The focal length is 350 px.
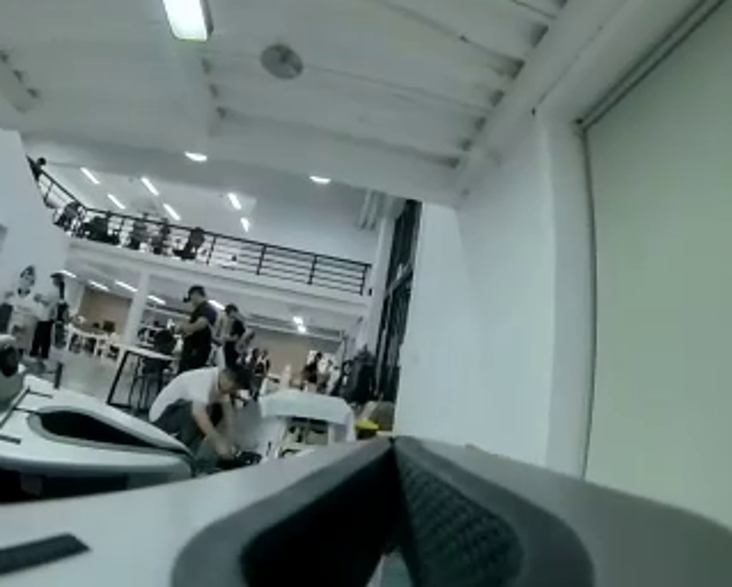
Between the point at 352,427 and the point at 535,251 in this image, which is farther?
the point at 352,427

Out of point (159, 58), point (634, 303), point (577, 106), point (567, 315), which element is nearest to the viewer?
point (634, 303)

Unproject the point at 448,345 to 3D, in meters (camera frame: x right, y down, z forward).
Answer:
(0.577, 0.368, 2.394)

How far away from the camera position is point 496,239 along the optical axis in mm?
1915

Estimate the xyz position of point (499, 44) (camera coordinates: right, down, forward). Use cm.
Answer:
(69.2, -132.6, 151.0)

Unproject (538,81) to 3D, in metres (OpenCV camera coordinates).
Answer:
(0.866, -1.081, 1.463)

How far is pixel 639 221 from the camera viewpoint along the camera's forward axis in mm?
1076

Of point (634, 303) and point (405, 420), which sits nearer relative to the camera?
point (634, 303)

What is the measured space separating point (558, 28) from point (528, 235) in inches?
40.94

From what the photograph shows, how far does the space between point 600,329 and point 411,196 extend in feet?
5.949

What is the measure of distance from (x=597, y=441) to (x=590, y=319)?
479 mm

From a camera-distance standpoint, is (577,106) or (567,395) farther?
(577,106)

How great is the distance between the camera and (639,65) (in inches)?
41.26

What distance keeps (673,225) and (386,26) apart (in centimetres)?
165.1

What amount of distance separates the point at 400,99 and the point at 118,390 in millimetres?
4855

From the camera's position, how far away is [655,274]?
976mm

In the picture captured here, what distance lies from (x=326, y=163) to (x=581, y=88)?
5.970ft

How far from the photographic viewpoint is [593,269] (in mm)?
1300

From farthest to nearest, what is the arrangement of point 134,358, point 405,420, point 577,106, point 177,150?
point 134,358, point 405,420, point 177,150, point 577,106

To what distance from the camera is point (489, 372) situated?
5.582ft

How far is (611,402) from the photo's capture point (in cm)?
107.4

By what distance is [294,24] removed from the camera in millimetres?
1601

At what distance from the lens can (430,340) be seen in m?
2.858
